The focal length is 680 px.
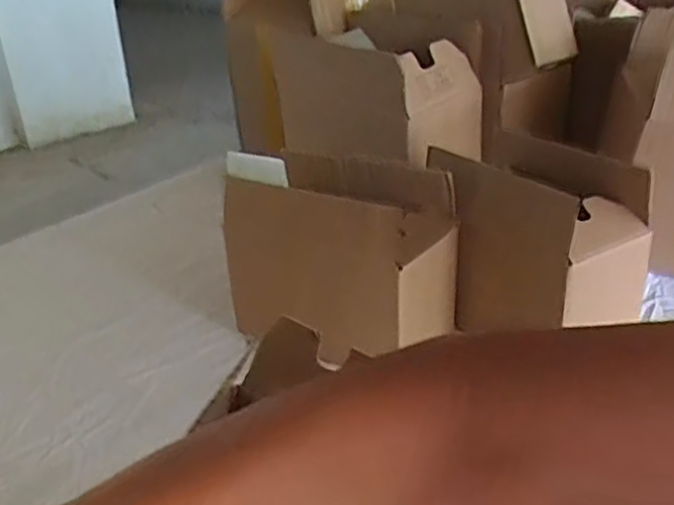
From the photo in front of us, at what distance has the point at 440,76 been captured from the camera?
2.556ft

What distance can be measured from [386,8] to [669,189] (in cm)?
52.4

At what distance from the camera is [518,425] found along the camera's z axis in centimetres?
22.3

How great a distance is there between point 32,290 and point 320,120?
44.9 centimetres

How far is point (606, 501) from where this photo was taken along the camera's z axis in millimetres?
226

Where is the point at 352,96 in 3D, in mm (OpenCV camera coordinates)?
(20, -198, 859)

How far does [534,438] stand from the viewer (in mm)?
221

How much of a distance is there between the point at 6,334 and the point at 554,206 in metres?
0.553

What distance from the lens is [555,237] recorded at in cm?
60.6

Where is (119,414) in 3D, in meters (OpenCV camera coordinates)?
(-0.183, 0.136, 0.568)

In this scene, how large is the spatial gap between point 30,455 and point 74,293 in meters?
0.249

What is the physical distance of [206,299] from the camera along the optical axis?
2.398ft

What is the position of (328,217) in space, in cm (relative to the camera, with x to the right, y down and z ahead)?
(-0.7, -2.9, 55.0)

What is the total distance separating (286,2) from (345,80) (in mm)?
194

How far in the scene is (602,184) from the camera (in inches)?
23.62

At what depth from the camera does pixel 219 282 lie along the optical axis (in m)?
0.737

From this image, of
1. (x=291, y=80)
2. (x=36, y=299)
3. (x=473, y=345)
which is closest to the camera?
(x=473, y=345)

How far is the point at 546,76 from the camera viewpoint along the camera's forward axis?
805 millimetres

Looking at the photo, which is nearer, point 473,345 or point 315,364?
point 473,345

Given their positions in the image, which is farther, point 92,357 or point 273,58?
point 273,58

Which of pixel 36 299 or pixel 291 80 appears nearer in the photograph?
pixel 36 299

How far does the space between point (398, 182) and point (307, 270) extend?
0.110m

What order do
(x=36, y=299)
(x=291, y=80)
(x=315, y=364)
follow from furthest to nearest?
(x=291, y=80), (x=36, y=299), (x=315, y=364)
